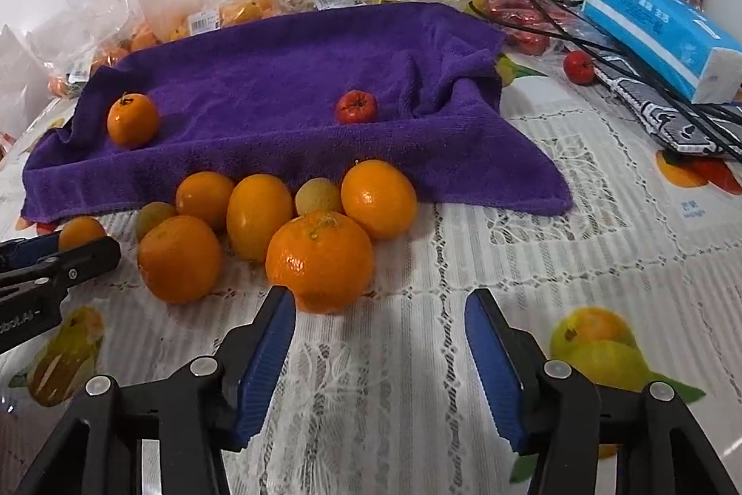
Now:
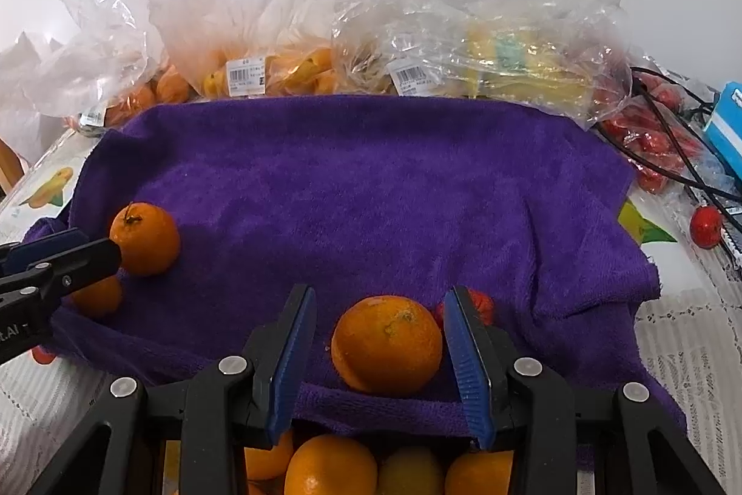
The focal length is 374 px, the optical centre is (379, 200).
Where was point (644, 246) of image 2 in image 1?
[516, 80]
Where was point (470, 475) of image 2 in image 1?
[355, 175]
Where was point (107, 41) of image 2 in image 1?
[94, 6]
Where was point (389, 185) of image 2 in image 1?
[313, 67]
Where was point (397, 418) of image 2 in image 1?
[300, 139]
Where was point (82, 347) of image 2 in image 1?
[86, 187]
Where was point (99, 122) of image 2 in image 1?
[85, 78]
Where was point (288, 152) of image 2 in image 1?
[239, 64]
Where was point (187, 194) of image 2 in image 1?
[164, 102]
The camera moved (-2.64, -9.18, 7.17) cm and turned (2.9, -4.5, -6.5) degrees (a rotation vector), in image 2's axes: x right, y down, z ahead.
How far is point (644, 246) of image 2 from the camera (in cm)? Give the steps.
Same point in image 1: (516, 80)
Lens distortion: too large to triangulate
Estimated depth ≈ 18.2 cm
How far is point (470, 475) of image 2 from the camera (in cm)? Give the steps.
Same point in image 1: (355, 175)
Lens distortion: too large to triangulate
Estimated depth ≈ 9.4 cm
